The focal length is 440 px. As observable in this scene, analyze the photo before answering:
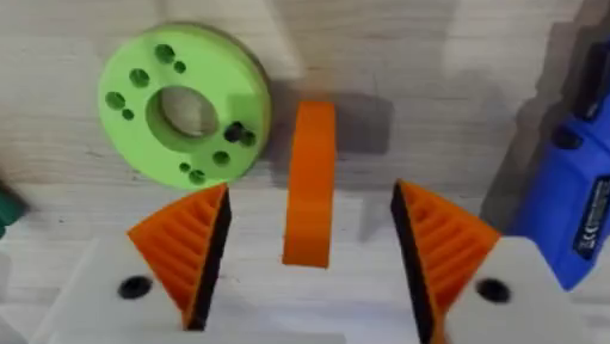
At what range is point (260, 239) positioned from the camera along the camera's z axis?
289 mm

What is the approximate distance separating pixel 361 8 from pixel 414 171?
0.098 metres

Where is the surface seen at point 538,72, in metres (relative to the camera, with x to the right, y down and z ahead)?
(0.120, -0.051, 0.225)

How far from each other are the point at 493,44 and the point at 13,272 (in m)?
0.351

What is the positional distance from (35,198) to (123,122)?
105mm

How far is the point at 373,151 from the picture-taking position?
252 millimetres

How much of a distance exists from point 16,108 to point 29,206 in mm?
71

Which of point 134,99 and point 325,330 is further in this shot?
point 325,330

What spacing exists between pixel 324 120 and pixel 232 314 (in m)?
0.186

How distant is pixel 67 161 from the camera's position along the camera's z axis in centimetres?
26.6

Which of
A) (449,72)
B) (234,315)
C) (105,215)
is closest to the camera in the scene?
(449,72)

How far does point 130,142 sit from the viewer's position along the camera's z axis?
23.4 cm

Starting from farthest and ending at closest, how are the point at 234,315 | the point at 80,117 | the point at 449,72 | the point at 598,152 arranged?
the point at 234,315, the point at 80,117, the point at 449,72, the point at 598,152

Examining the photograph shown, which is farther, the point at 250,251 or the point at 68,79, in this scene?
the point at 250,251

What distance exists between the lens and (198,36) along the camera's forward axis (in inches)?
8.16

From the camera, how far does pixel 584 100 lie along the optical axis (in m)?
0.204

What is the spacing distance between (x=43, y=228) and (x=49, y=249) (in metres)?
0.018

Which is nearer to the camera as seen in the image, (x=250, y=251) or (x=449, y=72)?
(x=449, y=72)

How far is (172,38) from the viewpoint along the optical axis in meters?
0.206

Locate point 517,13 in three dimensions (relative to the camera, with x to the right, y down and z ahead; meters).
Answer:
(0.102, -0.076, 0.211)

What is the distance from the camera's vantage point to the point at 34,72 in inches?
9.36

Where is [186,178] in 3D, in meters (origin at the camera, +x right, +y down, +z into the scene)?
(-0.066, 0.004, 0.244)

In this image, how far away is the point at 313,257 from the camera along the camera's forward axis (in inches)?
7.06
